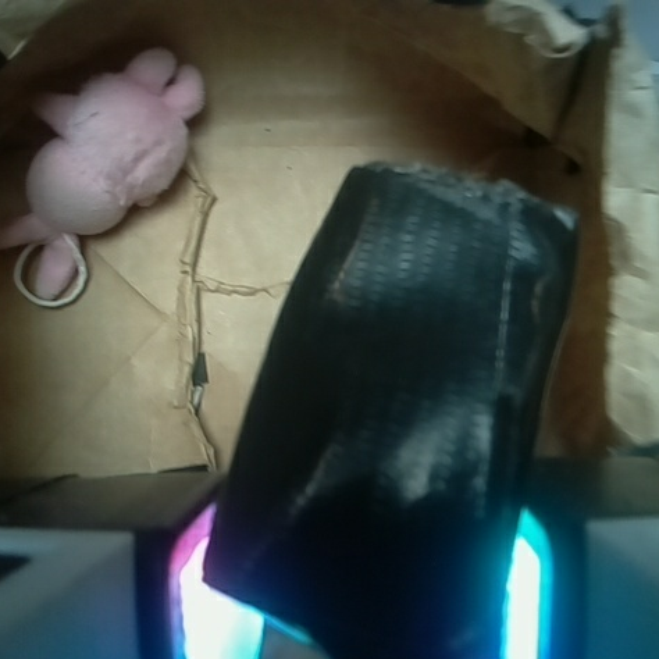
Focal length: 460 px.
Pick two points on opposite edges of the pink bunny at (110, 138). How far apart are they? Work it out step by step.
Physical size ≈ 10.5 cm
Endpoints: (1, 248), (184, 64)
Size in pixels = √((184 − 1)² + (248 − 64)²) = 260 px
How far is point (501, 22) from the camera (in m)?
0.123
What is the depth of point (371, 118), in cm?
20.1
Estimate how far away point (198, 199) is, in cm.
19.6
